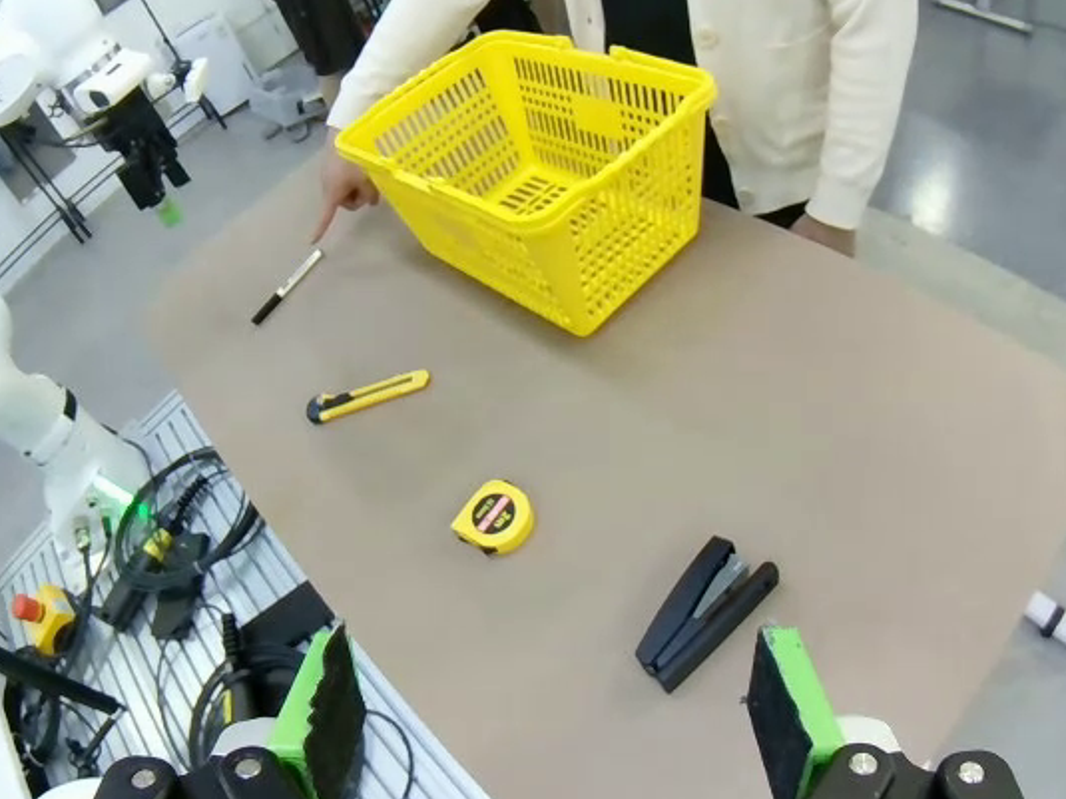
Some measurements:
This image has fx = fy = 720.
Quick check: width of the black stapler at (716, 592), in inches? 2 in
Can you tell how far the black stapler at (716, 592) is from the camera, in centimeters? 51 cm
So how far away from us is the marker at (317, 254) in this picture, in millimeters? 947 mm
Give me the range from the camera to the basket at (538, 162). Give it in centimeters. 89 cm
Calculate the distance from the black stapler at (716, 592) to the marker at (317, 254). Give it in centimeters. 71 cm
